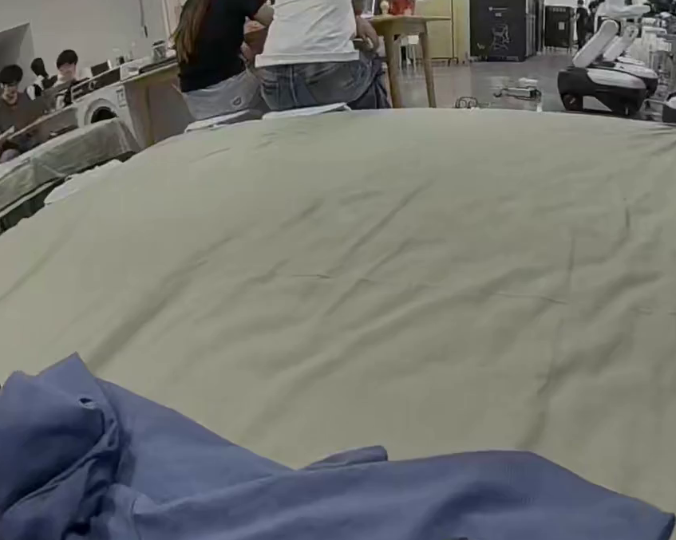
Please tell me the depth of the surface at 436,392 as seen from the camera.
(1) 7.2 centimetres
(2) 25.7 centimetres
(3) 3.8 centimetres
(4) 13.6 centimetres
(2) 25.7 centimetres
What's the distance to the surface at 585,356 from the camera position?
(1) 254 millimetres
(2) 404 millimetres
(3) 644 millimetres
(1) 254 millimetres
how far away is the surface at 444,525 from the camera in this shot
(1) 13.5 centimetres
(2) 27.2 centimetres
(1) 13.5 centimetres
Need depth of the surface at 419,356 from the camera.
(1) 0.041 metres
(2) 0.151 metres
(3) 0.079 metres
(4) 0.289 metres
(4) 0.289 metres
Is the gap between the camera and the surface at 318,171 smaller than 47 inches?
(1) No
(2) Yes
(2) Yes
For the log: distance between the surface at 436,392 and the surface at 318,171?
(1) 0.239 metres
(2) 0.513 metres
(2) 0.513 metres
